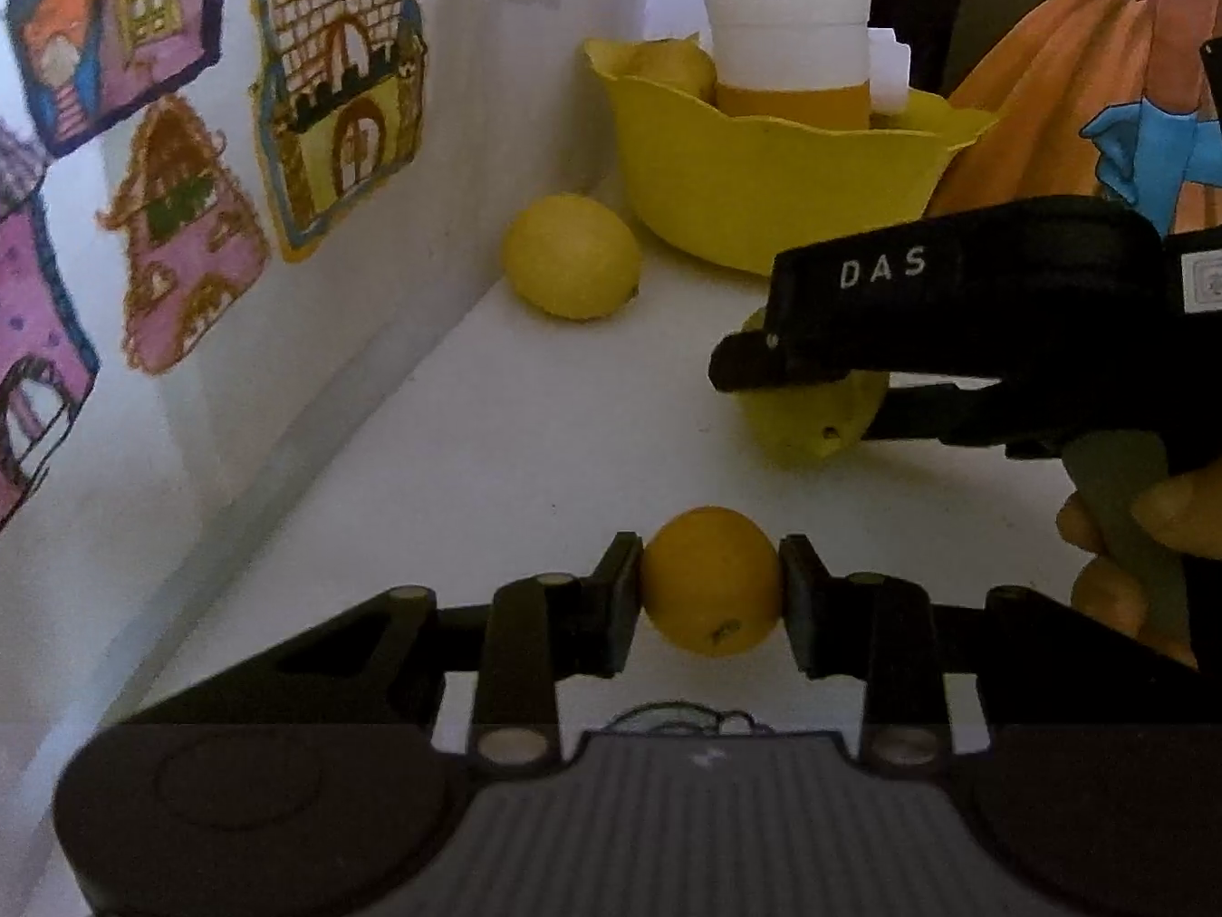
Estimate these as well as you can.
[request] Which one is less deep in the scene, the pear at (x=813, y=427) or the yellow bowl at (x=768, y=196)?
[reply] the pear
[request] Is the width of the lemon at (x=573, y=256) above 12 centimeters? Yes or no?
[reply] no
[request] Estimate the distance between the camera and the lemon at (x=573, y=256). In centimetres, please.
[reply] about 27.1 centimeters
